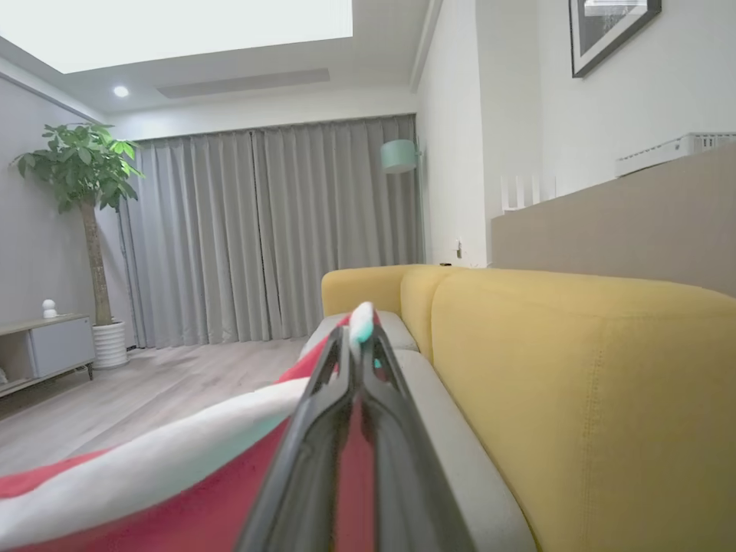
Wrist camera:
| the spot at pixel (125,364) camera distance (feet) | 10.0 |
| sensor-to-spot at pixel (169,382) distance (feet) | 8.2 |
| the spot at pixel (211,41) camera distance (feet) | 8.8 |
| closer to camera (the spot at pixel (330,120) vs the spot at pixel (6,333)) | spot at pixel (6,333) |
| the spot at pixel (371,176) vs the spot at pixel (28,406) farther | spot at pixel (371,176) |
